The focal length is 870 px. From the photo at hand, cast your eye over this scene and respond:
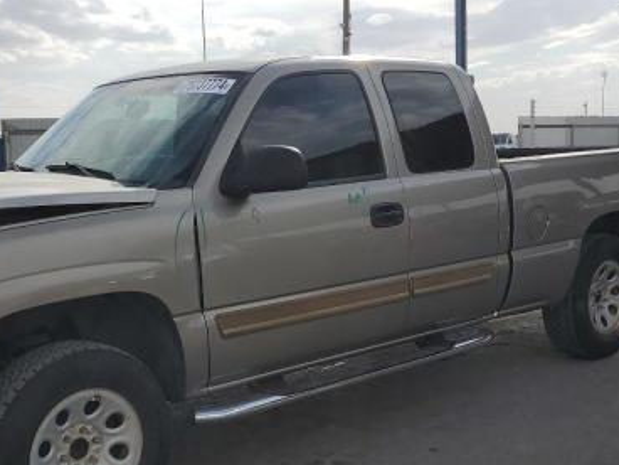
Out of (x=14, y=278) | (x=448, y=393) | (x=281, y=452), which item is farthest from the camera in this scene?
(x=448, y=393)

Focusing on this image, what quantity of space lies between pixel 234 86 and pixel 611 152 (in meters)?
3.25

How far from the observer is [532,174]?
5.60m

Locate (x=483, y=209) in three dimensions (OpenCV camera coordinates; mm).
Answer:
(1013, -128, 5235)

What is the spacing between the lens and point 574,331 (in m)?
6.22

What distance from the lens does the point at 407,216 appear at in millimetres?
4740

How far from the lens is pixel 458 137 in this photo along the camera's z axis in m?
5.25

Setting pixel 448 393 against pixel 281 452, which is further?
pixel 448 393

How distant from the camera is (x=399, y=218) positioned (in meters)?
4.68

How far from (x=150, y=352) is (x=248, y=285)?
0.55 metres

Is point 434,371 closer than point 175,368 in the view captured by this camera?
No

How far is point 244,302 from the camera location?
4.03 m

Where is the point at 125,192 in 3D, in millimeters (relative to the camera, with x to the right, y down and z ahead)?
(-778, -168, 3639)

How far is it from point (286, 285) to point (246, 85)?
0.98 metres

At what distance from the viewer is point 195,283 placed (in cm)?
383

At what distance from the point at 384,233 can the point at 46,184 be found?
1.78 metres

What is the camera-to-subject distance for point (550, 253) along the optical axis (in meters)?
5.79

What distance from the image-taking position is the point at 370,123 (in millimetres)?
4720

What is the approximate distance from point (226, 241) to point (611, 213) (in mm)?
3517

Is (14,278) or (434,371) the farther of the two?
(434,371)

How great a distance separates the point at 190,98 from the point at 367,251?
46.7 inches

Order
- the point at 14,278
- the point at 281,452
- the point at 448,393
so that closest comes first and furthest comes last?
1. the point at 14,278
2. the point at 281,452
3. the point at 448,393

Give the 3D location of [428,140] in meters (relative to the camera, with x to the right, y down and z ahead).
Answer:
(0.66, -0.51, 5.04)
